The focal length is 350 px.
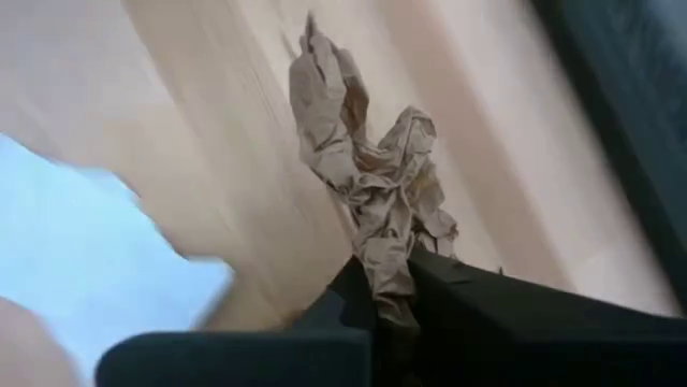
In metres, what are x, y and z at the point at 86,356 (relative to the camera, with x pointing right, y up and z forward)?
(-0.099, -0.061, 0.131)

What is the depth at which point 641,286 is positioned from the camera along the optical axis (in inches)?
7.61

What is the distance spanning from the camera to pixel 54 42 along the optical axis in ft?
0.470

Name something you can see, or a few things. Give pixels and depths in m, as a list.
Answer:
- crumpled brown paper scrap (370, 184): 0.092 m

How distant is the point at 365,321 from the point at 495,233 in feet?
0.451

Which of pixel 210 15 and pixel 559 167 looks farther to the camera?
pixel 559 167

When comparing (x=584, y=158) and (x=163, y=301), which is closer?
(x=163, y=301)

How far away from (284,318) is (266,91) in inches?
4.01

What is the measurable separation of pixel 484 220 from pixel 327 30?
0.123 meters

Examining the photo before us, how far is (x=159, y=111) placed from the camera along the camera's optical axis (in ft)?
0.488

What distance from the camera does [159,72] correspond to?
151mm

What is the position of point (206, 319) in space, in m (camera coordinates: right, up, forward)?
(-0.056, -0.051, 0.141)

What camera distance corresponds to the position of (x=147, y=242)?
0.140m

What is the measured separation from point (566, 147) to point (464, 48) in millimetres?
80

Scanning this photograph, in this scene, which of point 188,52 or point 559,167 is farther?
point 559,167

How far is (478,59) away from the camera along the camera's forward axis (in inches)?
7.37

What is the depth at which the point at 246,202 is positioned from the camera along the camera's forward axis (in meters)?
0.152

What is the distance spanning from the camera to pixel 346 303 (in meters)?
0.068
